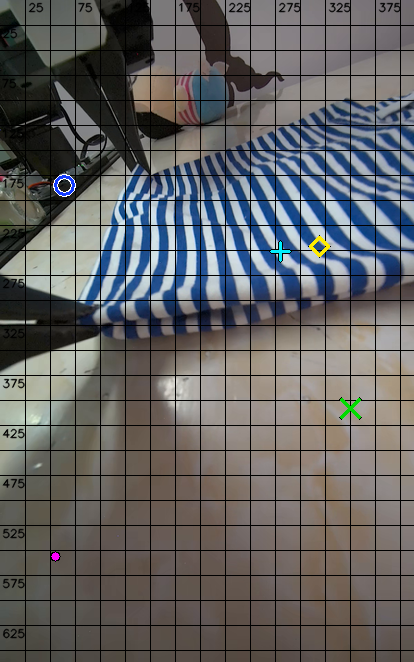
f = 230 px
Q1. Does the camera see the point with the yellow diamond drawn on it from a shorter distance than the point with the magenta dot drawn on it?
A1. Nope

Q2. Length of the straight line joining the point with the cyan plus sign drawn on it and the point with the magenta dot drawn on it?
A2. ~12 centimetres

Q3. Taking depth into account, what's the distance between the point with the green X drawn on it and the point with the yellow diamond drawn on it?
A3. ~6 centimetres

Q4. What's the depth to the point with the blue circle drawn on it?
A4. ~34 centimetres

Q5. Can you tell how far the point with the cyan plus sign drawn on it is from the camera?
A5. ~10 centimetres

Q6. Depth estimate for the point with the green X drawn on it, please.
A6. ~6 centimetres

